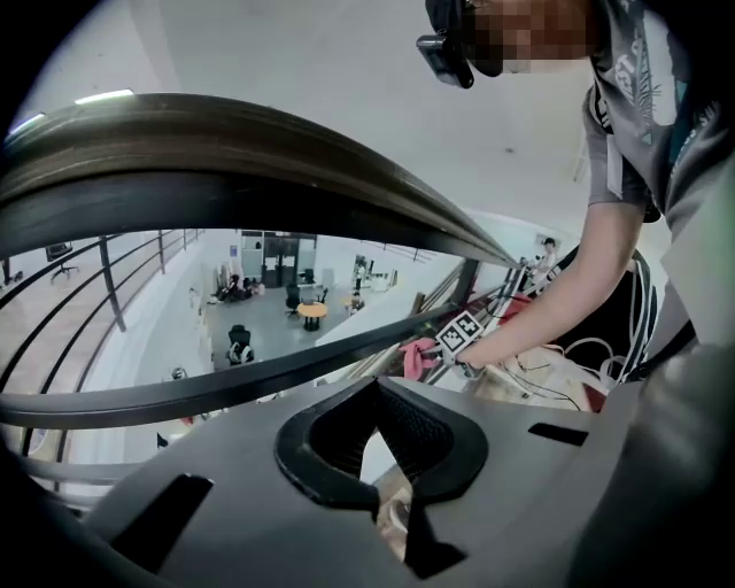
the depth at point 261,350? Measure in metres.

Close to 4.313 metres.

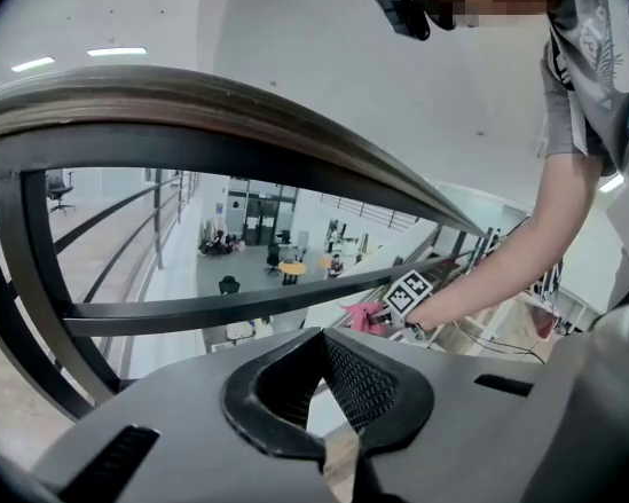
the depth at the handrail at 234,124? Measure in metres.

Close to 0.134 metres.

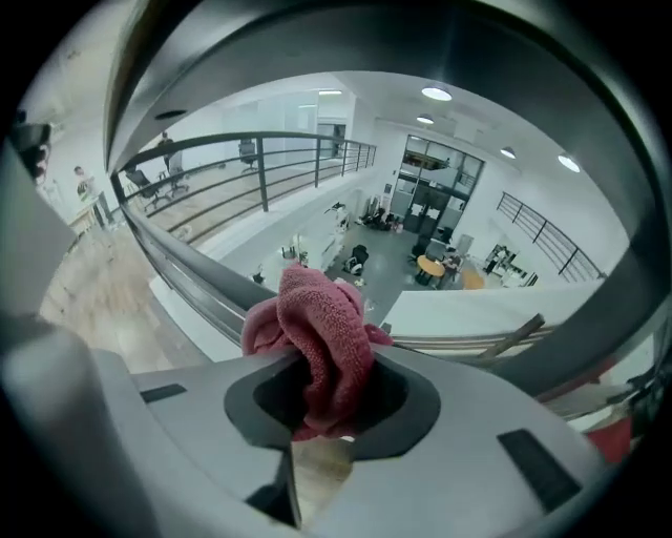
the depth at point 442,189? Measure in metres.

Close to 6.176 metres.

